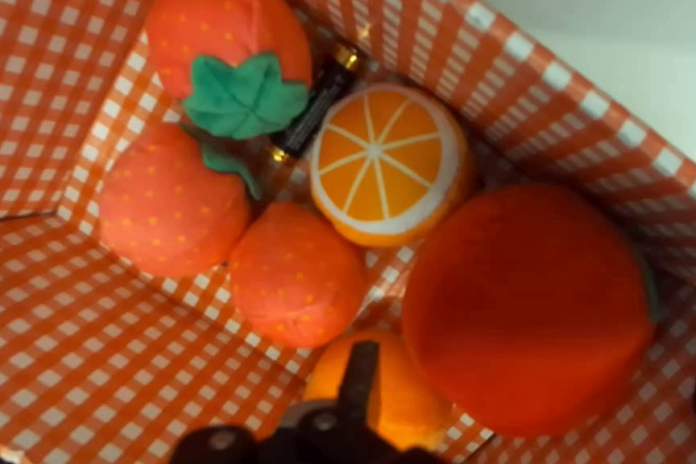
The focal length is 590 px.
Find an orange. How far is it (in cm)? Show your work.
Location: (391, 158)
Edges: (326, 216), (446, 110)
Span in pixels = sqrt((446 - 326)**2 + (216 - 110)**2) = 160 px
True span ~ 5.4 cm
Distance = focal length * true span / span in pixels = 590 * 5.4 / 160 = 19.9 cm
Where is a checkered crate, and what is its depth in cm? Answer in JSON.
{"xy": [76, 355], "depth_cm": 20.9}
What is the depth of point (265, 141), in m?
0.222
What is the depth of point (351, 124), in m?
0.194
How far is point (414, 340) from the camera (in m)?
0.187
